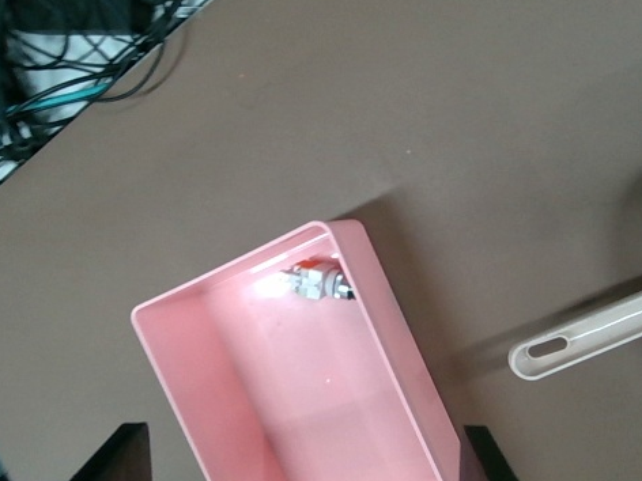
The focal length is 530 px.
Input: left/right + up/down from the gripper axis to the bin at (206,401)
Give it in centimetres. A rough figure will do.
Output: 13 left, 13 down
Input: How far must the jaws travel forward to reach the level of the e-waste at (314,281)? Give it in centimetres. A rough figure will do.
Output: 35
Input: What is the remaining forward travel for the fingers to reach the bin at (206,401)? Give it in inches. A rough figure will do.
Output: 15
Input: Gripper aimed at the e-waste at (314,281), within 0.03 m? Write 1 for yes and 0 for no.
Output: 1
